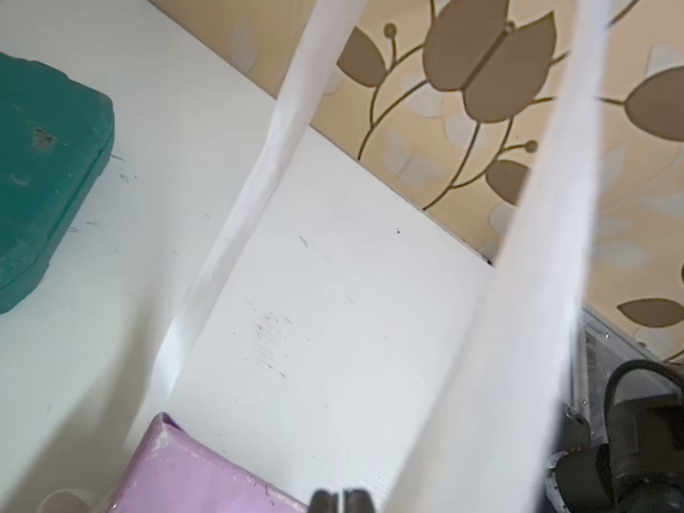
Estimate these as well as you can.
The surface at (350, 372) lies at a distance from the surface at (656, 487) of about 26.2 cm.
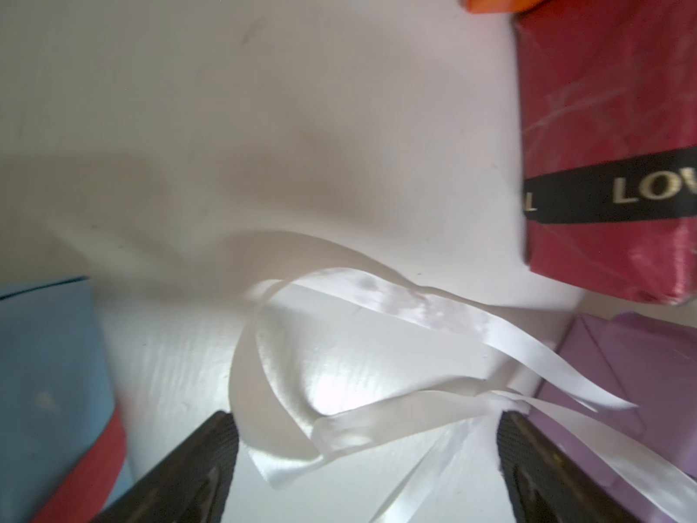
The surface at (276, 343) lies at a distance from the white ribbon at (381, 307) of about 5.6 cm.
